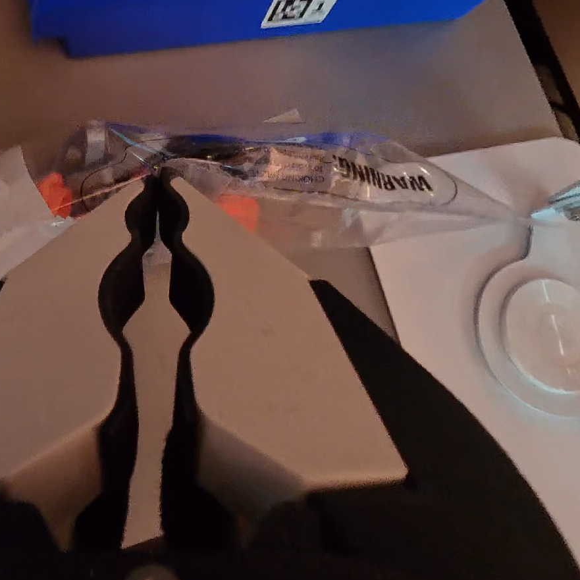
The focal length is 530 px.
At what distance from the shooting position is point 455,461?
76 mm

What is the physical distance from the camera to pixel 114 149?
0.21 meters

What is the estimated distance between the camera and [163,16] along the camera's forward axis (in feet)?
0.85

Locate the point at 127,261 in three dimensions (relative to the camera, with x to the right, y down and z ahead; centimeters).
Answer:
(-3.2, -0.6, 9.7)

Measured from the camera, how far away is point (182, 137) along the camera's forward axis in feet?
0.70

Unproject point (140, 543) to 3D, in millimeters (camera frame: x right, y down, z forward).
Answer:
(-74, 115, 250)

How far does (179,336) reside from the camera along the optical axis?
0.895 feet

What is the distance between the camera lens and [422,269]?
327mm

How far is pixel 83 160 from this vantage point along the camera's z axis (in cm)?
21.5

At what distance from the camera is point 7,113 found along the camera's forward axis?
257mm

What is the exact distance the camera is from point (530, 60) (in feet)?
1.28
